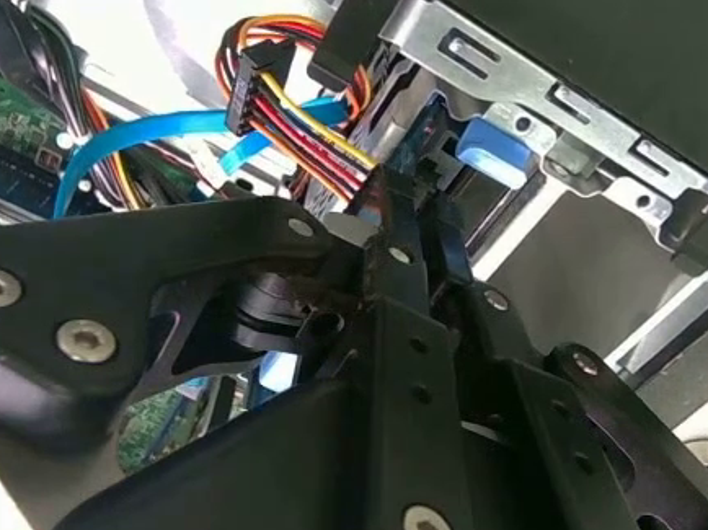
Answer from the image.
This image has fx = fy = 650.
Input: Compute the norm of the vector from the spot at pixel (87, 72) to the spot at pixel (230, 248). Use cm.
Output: approx. 25.0 centimeters
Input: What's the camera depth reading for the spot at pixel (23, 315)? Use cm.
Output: approx. 6.9 centimeters
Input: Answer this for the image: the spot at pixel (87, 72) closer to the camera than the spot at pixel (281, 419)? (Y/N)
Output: N
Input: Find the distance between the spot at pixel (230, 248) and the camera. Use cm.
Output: approx. 9.7 centimeters
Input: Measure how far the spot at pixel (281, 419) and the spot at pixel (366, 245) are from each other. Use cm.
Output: approx. 5.0 centimeters
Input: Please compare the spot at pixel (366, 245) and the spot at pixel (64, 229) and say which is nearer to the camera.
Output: the spot at pixel (64, 229)
